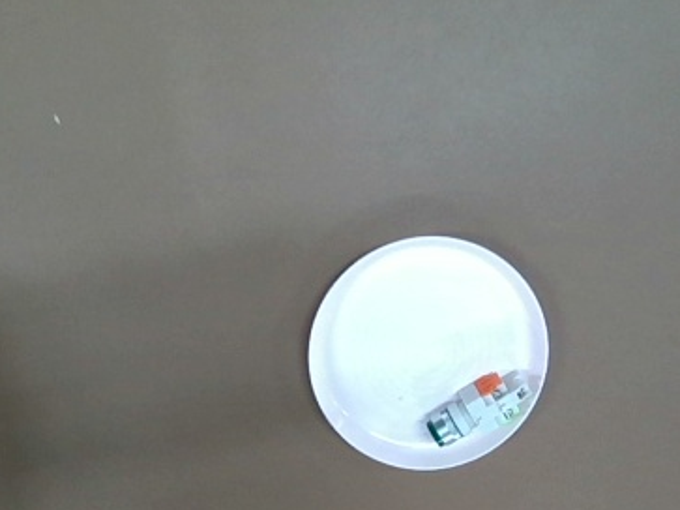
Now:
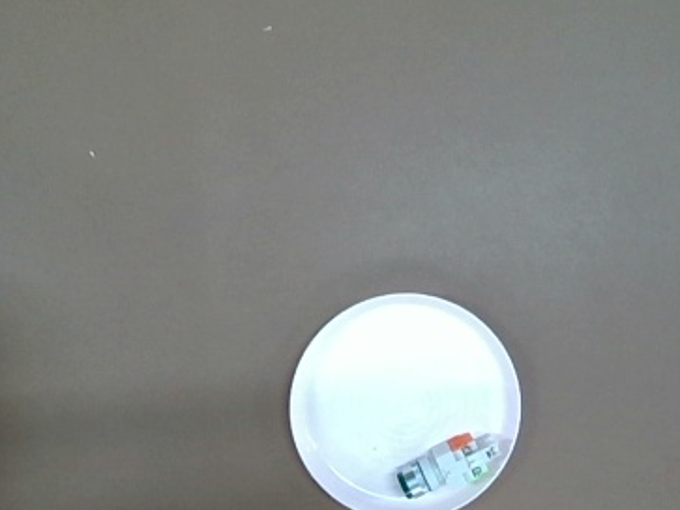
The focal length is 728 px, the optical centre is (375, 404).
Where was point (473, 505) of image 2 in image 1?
[506, 445]
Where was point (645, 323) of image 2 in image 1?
[673, 238]
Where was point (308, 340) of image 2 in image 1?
[320, 297]
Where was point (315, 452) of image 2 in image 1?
[339, 409]
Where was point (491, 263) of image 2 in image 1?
[506, 191]
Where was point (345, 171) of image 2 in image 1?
[338, 107]
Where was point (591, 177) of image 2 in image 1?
[607, 83]
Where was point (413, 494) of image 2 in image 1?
[444, 441]
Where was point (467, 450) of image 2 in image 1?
[497, 394]
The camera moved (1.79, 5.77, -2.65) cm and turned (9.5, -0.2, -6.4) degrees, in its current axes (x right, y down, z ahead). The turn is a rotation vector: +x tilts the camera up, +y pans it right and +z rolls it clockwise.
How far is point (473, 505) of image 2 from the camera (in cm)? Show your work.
Same point in image 1: (506, 445)
Lens distortion: small
Without the rotation = (506, 445) rotated by (-9.5, 0.2, 6.4) degrees = (500, 583)
Shift in y = 583 - 505 = 78 px
Pixels from centre = 583 - 404 = 179 px
Depth = (focal length * move down - pixels from centre * move ahead) / shift = (728 * 5.77 - 179 * (-2.65)) / 78 = (4200.56 - (-474.35)) / 78 = 4674.91 / 78 = 59.9 cm
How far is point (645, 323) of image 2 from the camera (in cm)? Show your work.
Same point in image 1: (673, 238)
Lens distortion: small
Without the rotation = (673, 238) rotated by (-9.5, 0.2, 6.4) degrees = (680, 395)
Shift in y = 395 - 323 = 72 px
Pixels from centre = 395 - 404 = -9 px
Depth = (focal length * move down - pixels from centre * move ahead) / shift = (728 * 5.77 - (-9) * (-2.65)) / 72 = (4200.56 - 23.85) / 72 = 4176.71 / 72 = 58.0 cm
